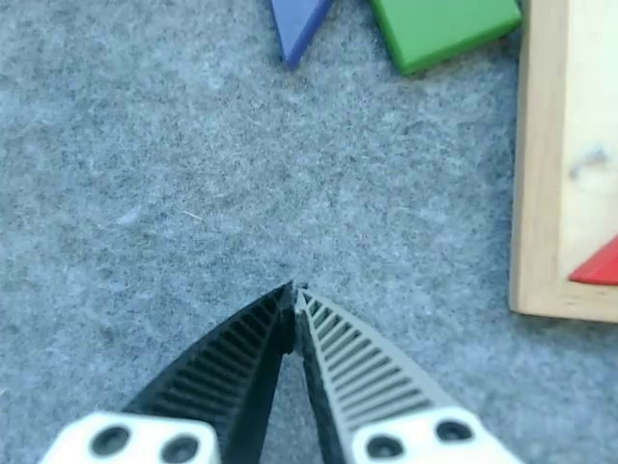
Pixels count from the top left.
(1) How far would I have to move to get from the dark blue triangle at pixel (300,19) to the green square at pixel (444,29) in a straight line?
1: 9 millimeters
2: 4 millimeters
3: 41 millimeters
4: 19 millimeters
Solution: 3
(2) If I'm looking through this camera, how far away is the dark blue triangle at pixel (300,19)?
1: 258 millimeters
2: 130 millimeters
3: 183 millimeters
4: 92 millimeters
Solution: 2
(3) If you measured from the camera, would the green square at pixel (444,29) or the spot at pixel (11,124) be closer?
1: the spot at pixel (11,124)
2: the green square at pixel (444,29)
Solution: 2
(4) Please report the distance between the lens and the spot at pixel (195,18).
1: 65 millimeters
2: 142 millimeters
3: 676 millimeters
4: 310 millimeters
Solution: 2
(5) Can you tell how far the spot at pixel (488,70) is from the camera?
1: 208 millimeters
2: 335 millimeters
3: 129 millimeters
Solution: 3
